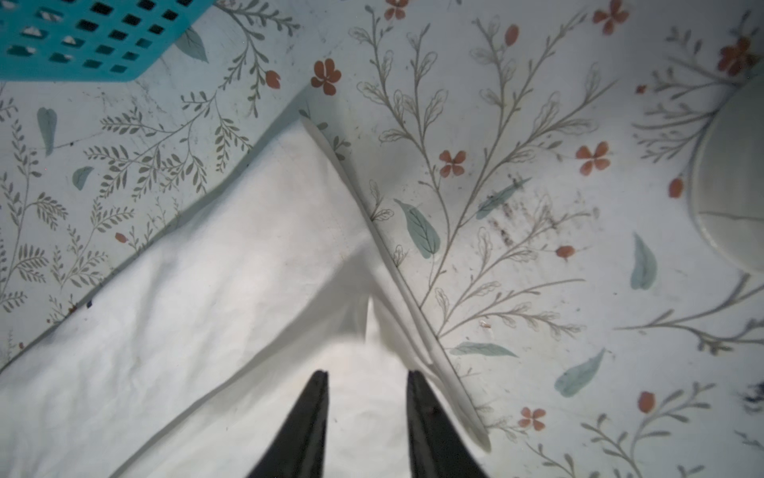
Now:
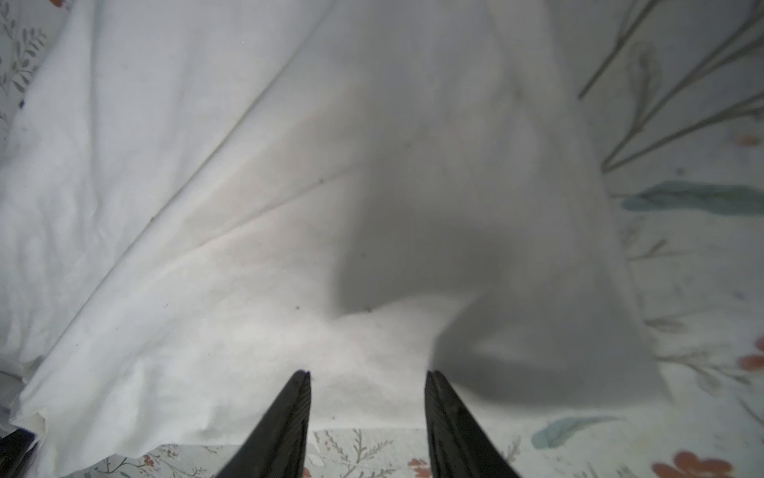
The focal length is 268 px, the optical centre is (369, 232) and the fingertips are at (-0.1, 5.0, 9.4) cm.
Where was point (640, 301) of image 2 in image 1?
[470, 398]
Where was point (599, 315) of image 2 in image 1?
[455, 407]
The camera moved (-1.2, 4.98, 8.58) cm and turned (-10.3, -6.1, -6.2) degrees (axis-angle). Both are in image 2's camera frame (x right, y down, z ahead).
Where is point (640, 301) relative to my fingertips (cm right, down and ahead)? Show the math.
In image 1: (470, 398)
Lens distortion: small
Corrected for the turn = (470, 398) rotated by (10.3, 6.1, 6.2) degrees = (477, 353)
Disparity in x = 477 - 640 = -163 px
Pixels from centre = 477 - 369 = 108 px
Depth = (focal length · move right - pixels from centre · move ahead) / disparity = (268 · (-1.2) - 108 · 8.58) / (-163) = (-321.6 - 926.64) / (-163) = -1248.24 / (-163) = 7.7 cm
Right of the camera ≈ 7.8 cm
Down from the camera ≈ 1.8 cm
From the fingertips = (right, down, depth) - fingertips = (7.8, 1.8, 7.7) - (-0.1, 5.0, 9.4) = (7.9, -3.2, -1.7) cm
Between the fingers? no
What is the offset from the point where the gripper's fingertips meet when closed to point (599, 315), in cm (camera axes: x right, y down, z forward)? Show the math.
In image 1: (455, 407)
Lens distortion: small
Corrected for the turn = (455, 407) rotated by (10.3, 6.1, 6.2) degrees = (462, 358)
Disparity in x = 462 - 599 = -137 px
Pixels from centre = 462 - 369 = 93 px
Depth = (focal length · move right - pixels from centre · move ahead) / disparity = (268 · (-1.2) - 93 · 8.58) / (-137) = (-321.6 - 797.94) / (-137) = -1119.54 / (-137) = 8.2 cm
Right of the camera ≈ 7.1 cm
Down from the camera ≈ 2.4 cm
From the fingertips = (right, down, depth) - fingertips = (7.1, 2.4, 8.2) - (-0.1, 5.0, 9.4) = (7.2, -2.6, -1.2) cm
Between the fingers? no
